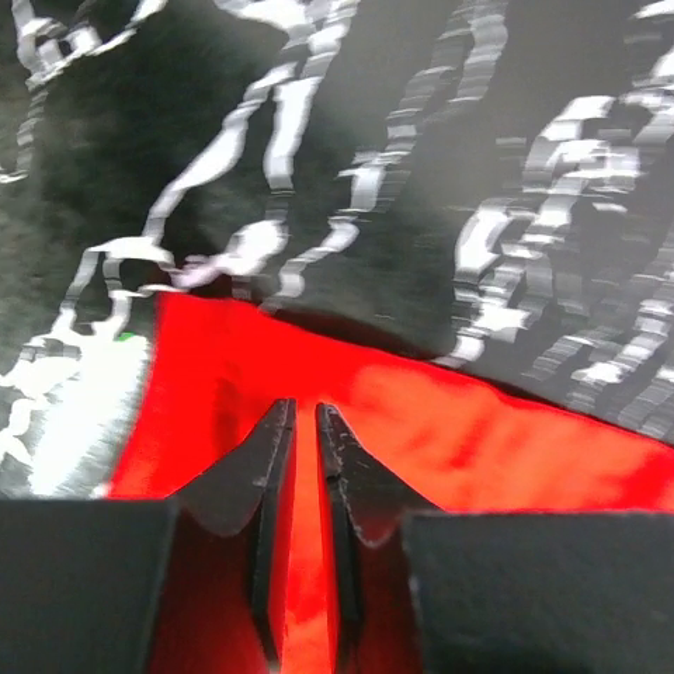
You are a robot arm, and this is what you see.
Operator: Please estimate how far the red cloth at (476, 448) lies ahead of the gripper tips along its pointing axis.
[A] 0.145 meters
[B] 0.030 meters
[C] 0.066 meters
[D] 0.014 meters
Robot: [B]
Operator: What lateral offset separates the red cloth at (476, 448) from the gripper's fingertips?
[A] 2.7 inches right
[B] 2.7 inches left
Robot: [A]
